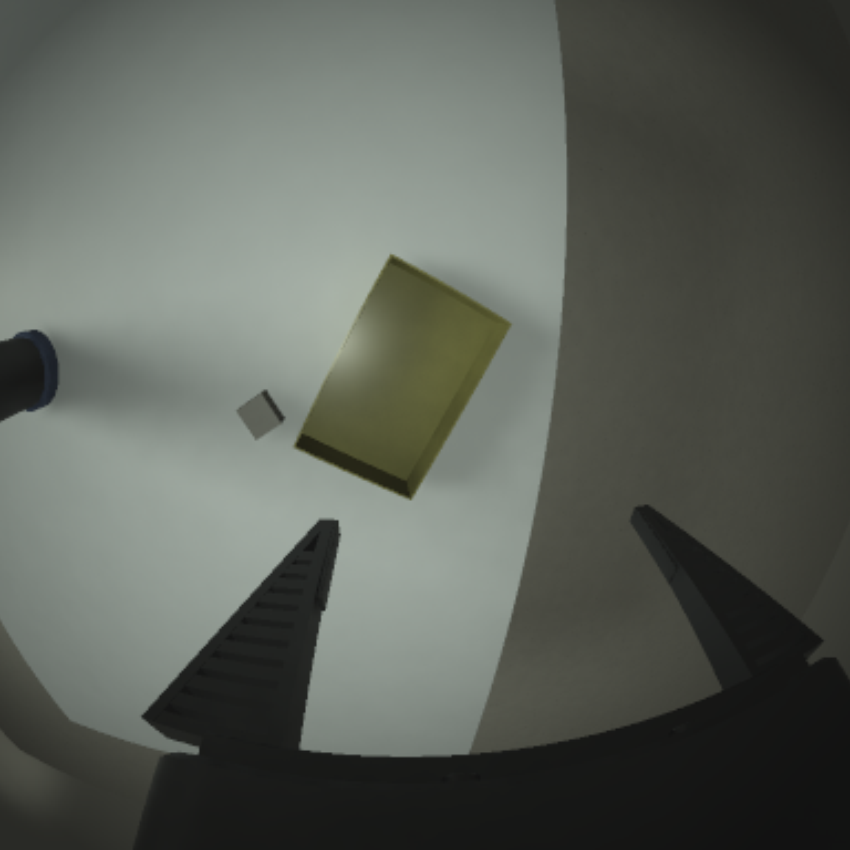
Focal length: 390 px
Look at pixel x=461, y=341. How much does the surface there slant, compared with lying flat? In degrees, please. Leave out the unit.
0
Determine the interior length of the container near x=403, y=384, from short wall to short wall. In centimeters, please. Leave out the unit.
17.3
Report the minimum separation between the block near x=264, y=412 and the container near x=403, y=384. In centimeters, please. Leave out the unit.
1.8
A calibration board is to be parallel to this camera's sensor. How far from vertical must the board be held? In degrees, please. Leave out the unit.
71
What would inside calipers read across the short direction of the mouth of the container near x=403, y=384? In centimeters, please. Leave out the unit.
11.0
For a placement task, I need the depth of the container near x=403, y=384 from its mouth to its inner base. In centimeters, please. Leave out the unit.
3.7
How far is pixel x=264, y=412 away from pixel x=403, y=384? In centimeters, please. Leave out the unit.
12.7
